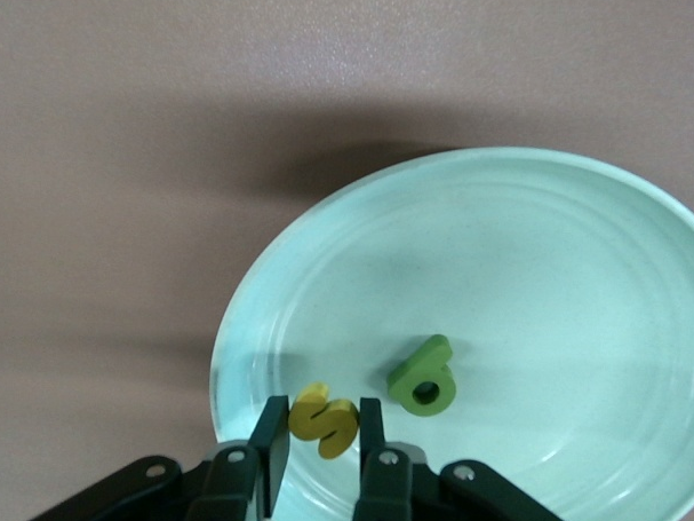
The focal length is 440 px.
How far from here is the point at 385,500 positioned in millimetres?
94

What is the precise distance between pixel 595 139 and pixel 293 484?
0.183 metres

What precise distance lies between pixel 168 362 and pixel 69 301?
0.158 feet

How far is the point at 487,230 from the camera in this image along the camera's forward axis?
0.161 meters

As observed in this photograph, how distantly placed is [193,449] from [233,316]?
0.094 metres

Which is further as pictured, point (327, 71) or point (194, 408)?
point (194, 408)

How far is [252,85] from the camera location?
15.4cm

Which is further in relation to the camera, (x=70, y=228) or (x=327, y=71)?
(x=70, y=228)

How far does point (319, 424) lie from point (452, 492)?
55 mm

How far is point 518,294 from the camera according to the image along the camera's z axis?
0.169 m

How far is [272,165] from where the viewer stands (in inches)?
6.40

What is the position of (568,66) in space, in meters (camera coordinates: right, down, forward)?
(0.074, -0.064, 0.145)

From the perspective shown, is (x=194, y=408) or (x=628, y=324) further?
(x=194, y=408)

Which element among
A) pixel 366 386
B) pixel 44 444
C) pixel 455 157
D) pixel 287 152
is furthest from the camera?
pixel 44 444

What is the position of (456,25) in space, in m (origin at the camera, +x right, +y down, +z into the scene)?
(0.036, -0.076, 0.143)

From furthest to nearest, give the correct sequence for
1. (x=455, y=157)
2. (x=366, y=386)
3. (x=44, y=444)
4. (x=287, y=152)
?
(x=44, y=444)
(x=366, y=386)
(x=287, y=152)
(x=455, y=157)

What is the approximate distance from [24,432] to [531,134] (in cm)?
26.0

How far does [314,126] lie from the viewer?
0.157 m

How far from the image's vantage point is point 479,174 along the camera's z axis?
0.480 ft

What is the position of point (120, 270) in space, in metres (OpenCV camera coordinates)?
(-0.092, 0.004, 0.181)

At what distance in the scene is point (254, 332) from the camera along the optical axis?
16.9 centimetres

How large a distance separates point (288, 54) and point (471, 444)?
0.570 ft

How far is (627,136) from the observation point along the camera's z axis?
15.1 cm
